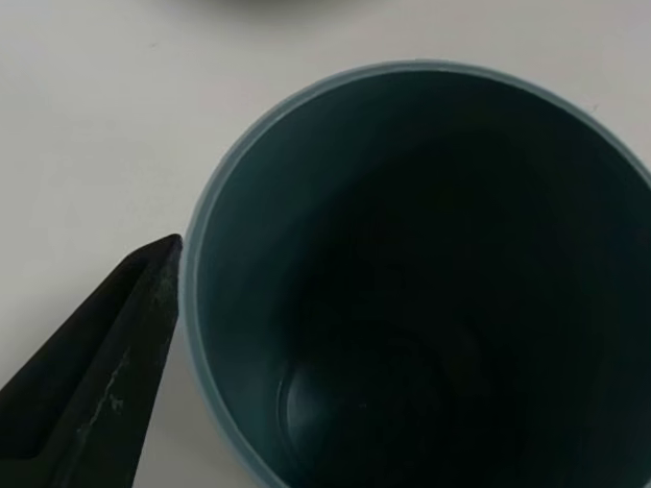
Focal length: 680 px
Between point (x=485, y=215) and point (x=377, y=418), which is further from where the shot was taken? point (x=377, y=418)
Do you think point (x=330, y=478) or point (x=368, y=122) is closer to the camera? point (x=368, y=122)
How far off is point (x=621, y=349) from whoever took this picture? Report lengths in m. about 0.104m
